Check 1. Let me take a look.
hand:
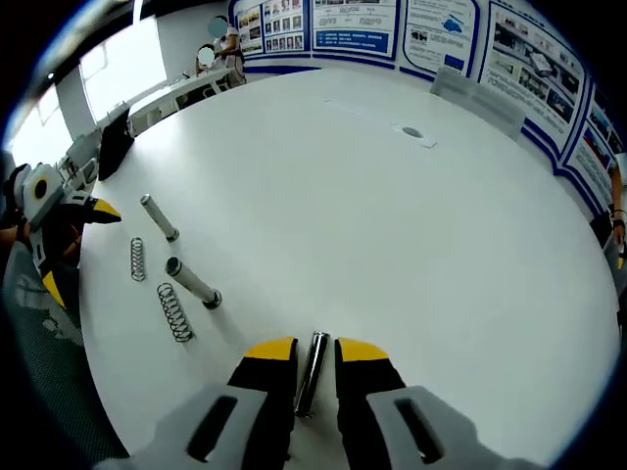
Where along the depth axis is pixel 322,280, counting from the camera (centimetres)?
About 15.6 cm
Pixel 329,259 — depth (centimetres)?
About 16.6 cm
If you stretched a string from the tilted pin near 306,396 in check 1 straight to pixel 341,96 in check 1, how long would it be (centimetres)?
About 57.5 cm
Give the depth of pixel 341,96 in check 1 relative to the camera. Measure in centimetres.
About 43.0 cm
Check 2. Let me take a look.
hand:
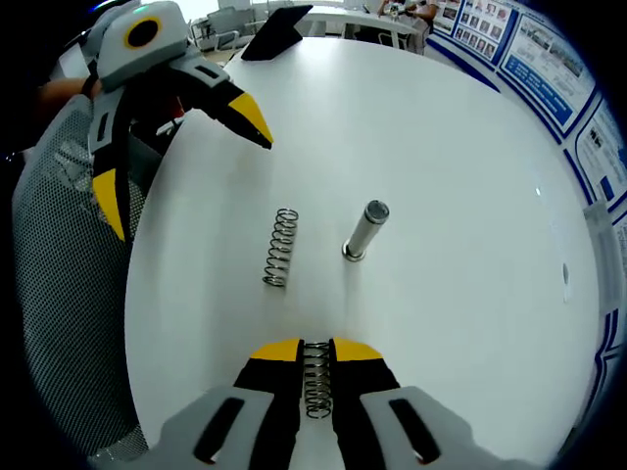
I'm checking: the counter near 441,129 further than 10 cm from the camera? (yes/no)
Yes
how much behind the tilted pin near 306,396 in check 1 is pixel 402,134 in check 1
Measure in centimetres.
About 20.2 cm
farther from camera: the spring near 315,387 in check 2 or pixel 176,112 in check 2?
Pixel 176,112 in check 2
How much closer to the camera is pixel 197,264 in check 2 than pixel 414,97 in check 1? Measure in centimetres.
36.7 cm
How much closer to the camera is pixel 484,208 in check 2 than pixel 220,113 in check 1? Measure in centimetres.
22.2 cm
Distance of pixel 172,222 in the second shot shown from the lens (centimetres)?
About 14.5 cm
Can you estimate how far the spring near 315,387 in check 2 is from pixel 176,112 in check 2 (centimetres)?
About 25.4 cm
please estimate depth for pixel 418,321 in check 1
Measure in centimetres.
About 13.4 cm
